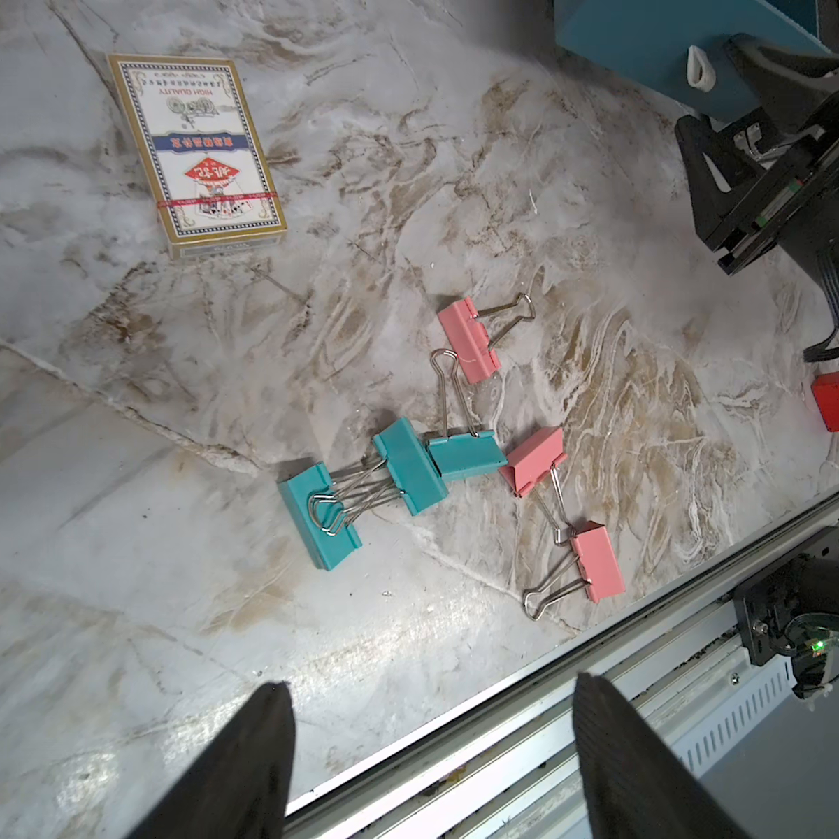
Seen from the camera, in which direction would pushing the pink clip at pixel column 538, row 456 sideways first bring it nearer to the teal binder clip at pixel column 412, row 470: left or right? Left.
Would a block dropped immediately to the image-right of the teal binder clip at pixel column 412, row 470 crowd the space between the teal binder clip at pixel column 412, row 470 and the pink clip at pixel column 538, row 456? Yes.
